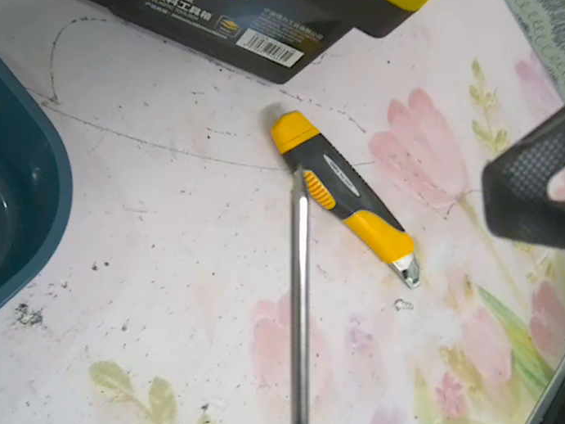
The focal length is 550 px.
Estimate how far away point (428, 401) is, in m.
0.394
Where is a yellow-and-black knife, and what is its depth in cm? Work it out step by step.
Pixel: (338, 190)
Edge pixels: (275, 123), (418, 270)
Span in pixels = √((418 - 275)² + (270 - 123)²) = 205 px
Real span ≈ 15.4 cm
Distance = focal length × real span / span in pixels = 550 × 15.4 / 205 = 41.3 cm
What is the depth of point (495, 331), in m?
0.454
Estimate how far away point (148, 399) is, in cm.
29.4
